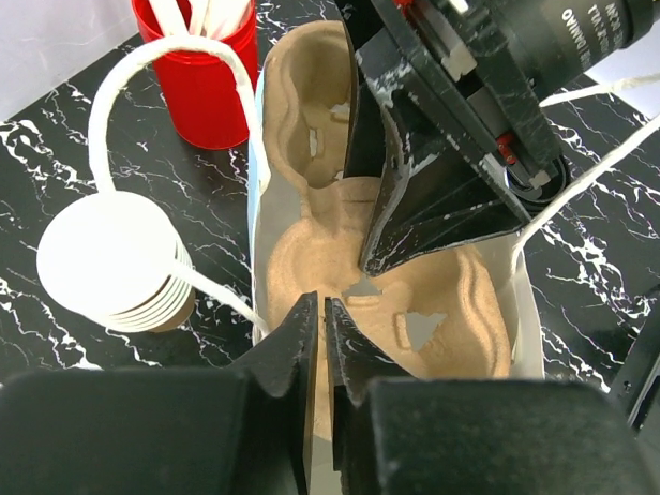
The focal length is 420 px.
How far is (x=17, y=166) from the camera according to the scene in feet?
1.486

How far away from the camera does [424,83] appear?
11.0 cm

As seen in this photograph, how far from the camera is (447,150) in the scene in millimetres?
140

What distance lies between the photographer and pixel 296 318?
0.386ft

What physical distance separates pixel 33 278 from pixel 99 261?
0.660 ft

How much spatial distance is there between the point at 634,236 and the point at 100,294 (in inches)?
23.16

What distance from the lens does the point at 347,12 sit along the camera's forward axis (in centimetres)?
15.8

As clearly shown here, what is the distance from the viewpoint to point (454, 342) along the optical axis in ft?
0.632

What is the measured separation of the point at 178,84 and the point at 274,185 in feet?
0.839

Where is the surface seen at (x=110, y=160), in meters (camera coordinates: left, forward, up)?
(0.247, 0.468, 0.098)

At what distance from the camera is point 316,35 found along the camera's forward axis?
222mm

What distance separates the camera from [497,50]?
11.1 cm

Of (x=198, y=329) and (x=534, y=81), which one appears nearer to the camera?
(x=534, y=81)

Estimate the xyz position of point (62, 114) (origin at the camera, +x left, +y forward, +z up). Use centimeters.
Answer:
(31.0, 48.1, 15.5)

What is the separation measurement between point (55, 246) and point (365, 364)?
269 mm

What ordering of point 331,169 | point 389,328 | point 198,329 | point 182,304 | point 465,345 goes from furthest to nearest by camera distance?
1. point 198,329
2. point 182,304
3. point 331,169
4. point 389,328
5. point 465,345

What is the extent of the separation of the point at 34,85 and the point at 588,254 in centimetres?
67.6

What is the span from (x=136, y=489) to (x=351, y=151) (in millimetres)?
192

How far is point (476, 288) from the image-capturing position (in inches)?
7.51

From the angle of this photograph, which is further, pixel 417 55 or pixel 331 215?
pixel 331 215

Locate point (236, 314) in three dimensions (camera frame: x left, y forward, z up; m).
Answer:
(0.096, 0.427, -0.069)

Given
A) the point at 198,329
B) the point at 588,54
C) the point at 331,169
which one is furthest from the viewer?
the point at 198,329

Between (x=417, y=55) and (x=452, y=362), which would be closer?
(x=417, y=55)
